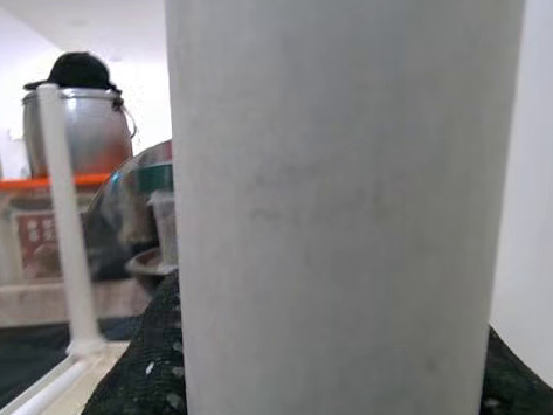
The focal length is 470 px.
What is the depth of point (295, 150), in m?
0.053
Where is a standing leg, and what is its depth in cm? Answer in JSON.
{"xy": [67, 220], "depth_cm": 67.8}
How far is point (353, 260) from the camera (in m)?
0.054
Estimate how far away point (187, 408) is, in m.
0.060
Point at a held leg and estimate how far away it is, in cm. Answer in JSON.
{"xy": [344, 241], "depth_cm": 5.4}
